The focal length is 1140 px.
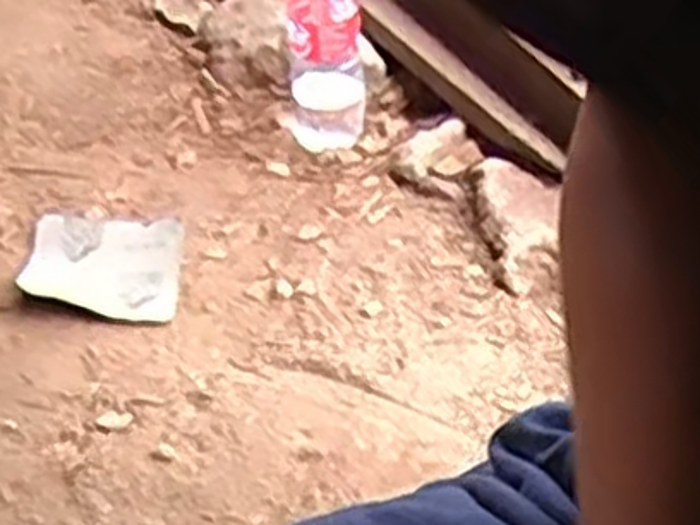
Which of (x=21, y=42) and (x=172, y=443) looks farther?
(x=21, y=42)

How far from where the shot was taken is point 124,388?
791 millimetres

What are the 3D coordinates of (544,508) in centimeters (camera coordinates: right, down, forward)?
(6.7, 8.5, 38.9)

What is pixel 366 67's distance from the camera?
1.047 meters

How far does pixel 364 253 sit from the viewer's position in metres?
0.907

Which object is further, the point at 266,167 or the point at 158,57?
the point at 158,57

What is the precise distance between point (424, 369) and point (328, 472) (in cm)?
12.0

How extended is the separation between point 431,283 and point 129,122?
0.349m

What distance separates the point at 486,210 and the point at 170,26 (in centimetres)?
42.0

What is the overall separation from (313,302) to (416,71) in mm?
320

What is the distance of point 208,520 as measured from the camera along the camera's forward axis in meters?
0.711

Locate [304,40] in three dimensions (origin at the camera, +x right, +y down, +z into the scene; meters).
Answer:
(-0.036, -0.181, 0.948)

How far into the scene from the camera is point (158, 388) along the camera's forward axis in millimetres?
793

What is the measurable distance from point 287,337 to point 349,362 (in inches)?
2.06

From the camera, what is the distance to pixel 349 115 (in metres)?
1.021

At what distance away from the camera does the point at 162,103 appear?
1078 millimetres

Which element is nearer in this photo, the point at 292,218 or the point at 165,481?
the point at 165,481

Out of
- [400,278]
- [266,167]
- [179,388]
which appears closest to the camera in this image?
[179,388]

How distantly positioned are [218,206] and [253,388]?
8.63 inches

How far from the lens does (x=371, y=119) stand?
1.033m

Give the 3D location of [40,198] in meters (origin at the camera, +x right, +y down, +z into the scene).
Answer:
(-0.251, -0.052, 0.954)

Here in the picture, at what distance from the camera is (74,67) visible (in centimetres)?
112.5

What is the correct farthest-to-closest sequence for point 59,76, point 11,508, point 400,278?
1. point 59,76
2. point 400,278
3. point 11,508
